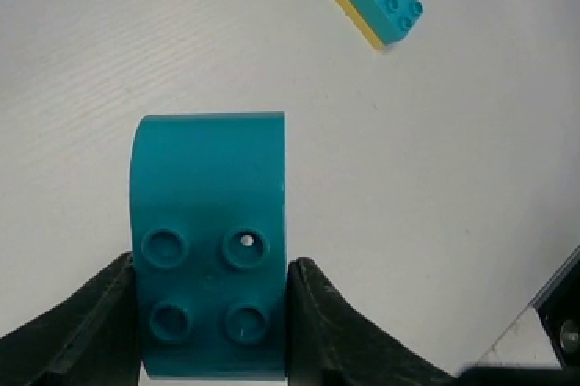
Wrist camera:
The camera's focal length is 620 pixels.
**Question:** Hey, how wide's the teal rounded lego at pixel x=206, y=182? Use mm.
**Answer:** 31

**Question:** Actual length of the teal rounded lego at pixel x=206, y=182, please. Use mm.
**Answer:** 57

